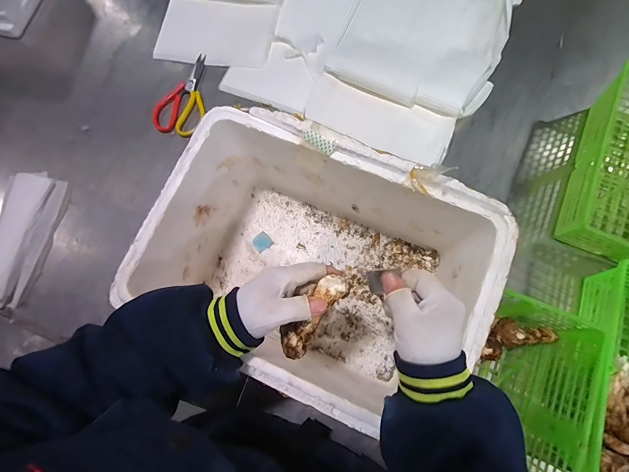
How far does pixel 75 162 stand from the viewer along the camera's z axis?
27.80 inches

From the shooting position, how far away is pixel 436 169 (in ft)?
1.303

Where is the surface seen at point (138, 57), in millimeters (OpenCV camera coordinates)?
(-408, -415, 772)

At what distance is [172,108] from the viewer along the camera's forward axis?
2.384 feet

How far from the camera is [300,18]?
76.0cm

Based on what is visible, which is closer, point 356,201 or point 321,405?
point 321,405

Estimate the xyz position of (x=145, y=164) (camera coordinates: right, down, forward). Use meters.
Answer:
(-0.365, -0.154, 0.719)

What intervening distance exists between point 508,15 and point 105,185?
92.7 cm

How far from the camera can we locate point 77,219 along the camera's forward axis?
686mm

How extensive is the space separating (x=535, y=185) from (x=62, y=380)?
0.780 metres

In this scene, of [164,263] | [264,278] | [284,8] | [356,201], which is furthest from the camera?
[284,8]

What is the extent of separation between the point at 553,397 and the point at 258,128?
615 mm

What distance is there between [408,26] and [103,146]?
70.1 cm

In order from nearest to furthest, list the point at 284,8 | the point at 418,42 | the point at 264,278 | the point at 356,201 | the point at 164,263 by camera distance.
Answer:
the point at 264,278
the point at 164,263
the point at 356,201
the point at 418,42
the point at 284,8

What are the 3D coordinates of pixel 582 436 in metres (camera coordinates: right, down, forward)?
(0.373, 0.279, 0.463)

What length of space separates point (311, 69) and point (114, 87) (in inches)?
17.54

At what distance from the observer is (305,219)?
0.627 m

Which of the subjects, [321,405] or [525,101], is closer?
[321,405]

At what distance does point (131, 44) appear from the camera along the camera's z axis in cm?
80.2

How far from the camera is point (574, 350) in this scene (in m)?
0.534

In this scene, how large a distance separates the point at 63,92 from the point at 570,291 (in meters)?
1.137

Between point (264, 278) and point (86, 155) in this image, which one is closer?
point (264, 278)

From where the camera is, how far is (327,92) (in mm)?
696
